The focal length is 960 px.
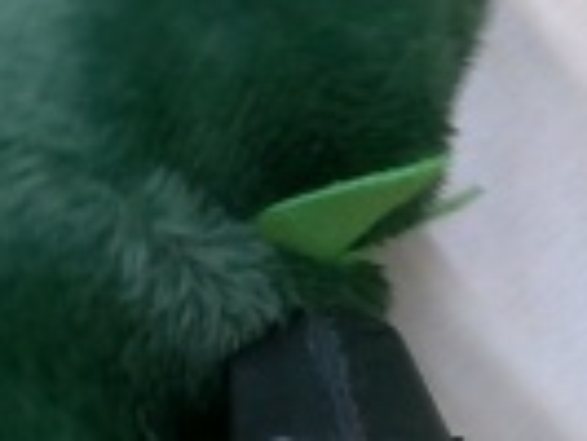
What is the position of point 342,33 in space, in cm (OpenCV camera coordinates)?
(0.5, -1.9, 10.0)

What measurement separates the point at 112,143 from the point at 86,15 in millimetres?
13

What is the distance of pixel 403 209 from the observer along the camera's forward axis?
0.333 ft

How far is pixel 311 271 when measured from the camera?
98mm

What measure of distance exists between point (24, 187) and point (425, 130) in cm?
4.4

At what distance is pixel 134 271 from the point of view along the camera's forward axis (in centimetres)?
8.8

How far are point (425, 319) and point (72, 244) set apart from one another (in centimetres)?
6.5

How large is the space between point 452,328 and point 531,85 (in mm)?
41

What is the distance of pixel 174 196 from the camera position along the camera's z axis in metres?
0.093

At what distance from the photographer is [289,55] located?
98 millimetres

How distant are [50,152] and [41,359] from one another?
0.065ft

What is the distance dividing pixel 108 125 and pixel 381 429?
0.128 feet

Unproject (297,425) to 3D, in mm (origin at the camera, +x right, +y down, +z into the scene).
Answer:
(0, 17, 78)

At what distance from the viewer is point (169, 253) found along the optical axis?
0.295 feet

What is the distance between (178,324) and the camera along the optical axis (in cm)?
8.9

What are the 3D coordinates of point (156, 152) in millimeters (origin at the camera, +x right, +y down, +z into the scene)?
(-13, -7, 93)

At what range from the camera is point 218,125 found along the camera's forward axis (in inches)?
3.75

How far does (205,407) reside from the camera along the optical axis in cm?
8.9
